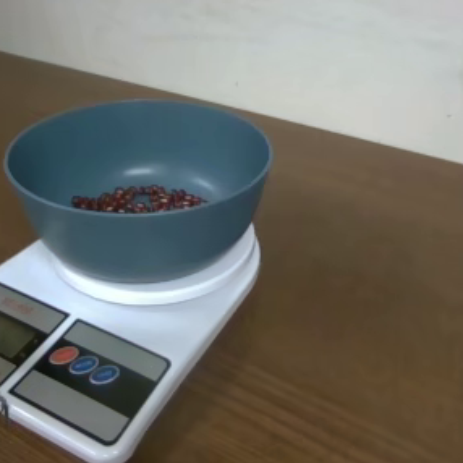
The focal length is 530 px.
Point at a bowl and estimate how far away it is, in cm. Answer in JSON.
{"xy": [138, 143], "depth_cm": 41.4}
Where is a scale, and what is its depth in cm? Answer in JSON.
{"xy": [91, 345], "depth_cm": 30.0}
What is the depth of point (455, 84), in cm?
56.6
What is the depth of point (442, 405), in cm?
30.5
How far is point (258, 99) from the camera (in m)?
0.679
